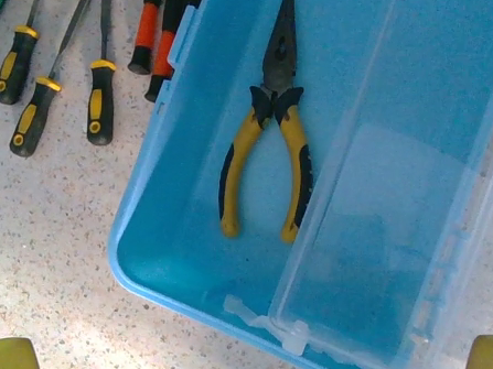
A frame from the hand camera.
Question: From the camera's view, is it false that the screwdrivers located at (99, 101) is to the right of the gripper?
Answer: Yes.

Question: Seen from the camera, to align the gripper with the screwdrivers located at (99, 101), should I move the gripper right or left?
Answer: Left.

